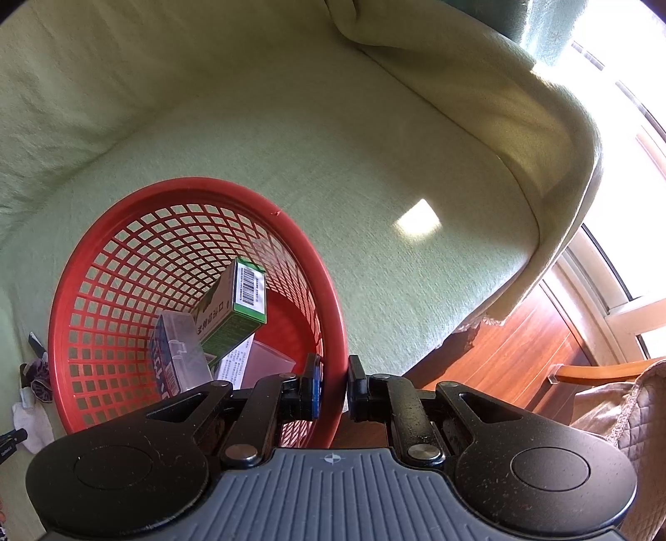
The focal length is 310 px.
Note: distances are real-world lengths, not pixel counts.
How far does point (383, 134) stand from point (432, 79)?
14.9 centimetres

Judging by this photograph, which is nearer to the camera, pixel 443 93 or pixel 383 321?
pixel 383 321

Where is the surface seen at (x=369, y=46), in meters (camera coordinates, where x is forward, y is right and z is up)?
(0.466, 0.070, 0.467)

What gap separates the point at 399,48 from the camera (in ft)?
1.363

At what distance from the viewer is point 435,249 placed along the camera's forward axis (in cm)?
36.7

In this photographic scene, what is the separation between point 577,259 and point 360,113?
81.6 centimetres

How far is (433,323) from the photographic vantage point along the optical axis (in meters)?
0.354

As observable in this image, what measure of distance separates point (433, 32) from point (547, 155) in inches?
9.94

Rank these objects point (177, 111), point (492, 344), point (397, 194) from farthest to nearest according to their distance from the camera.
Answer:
point (492, 344) > point (177, 111) > point (397, 194)

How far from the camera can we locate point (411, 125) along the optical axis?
0.422 meters

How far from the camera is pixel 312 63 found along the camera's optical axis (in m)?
0.467

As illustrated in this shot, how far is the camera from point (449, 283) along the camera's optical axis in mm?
360

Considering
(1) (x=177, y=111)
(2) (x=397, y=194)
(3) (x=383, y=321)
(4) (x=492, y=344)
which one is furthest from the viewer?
(4) (x=492, y=344)

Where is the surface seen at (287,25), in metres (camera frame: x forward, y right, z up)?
(0.428, -0.086, 0.496)

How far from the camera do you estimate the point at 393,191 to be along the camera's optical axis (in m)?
0.384

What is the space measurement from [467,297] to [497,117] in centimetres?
27.5

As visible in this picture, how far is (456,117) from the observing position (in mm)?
421

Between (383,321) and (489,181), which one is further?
(489,181)

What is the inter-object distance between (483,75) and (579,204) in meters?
0.226

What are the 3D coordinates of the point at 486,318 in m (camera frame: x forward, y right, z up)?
(0.603, 0.326, -0.067)

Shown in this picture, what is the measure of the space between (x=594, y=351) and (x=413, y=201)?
2.784 feet

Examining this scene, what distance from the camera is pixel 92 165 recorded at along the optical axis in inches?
16.12
